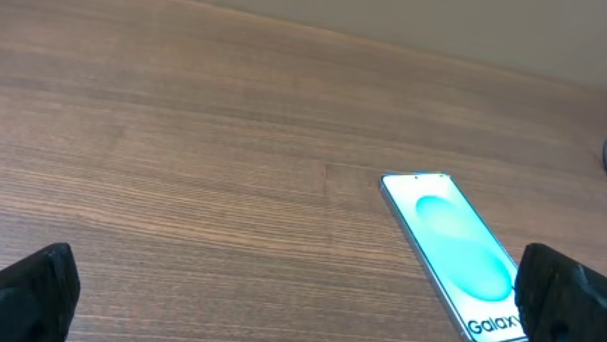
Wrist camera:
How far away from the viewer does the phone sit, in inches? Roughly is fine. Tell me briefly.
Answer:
The phone has a depth from the camera of 13 inches.
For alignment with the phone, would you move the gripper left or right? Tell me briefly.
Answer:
To bring the tool in line with the phone, nudge it right.
